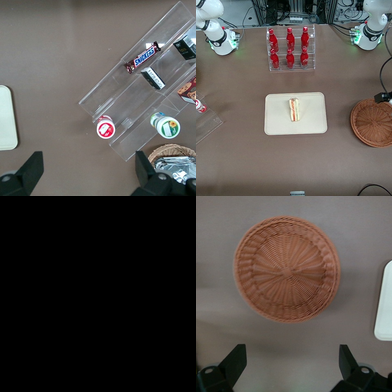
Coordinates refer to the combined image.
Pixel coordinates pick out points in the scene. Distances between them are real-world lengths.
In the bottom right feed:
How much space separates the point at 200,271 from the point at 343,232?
17.90 inches

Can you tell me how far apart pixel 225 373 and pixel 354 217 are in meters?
0.458

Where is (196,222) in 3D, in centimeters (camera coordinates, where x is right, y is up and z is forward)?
(-28.0, 20.9, 48.2)

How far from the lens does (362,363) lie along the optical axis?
548 millimetres

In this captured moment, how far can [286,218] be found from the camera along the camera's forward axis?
39.6 cm

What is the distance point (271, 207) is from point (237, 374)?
436 millimetres

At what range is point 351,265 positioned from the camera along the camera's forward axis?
45.8 centimetres

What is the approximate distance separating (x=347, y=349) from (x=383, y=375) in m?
0.566

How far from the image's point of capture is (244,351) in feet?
0.478

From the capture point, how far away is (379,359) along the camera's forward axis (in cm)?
53.5

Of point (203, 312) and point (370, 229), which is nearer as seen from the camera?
point (370, 229)

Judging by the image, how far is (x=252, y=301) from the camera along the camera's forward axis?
1.585ft

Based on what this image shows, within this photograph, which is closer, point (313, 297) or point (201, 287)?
point (313, 297)

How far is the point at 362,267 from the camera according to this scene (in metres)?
0.455

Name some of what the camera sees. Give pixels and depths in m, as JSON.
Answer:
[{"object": "round reddish-brown wicker basket", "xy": [287, 269], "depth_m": 0.478}]

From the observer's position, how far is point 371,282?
46.4cm

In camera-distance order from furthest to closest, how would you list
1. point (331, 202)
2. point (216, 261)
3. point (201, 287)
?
point (201, 287) → point (216, 261) → point (331, 202)

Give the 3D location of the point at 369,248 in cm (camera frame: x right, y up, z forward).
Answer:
(21.6, 13.0, 43.7)
